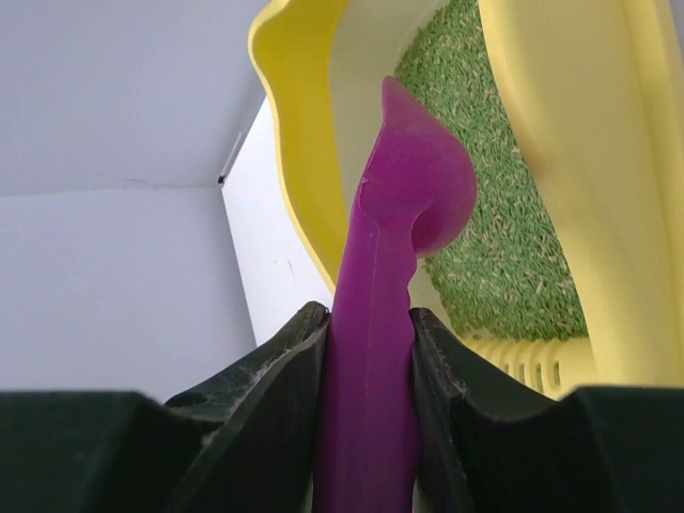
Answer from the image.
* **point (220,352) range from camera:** 97.7 cm
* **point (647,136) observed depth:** 17.9 cm
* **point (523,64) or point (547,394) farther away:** point (547,394)
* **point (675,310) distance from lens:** 17.8 cm
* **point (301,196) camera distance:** 37.4 cm
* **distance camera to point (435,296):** 43.0 cm
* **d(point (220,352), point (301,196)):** 68.7 cm
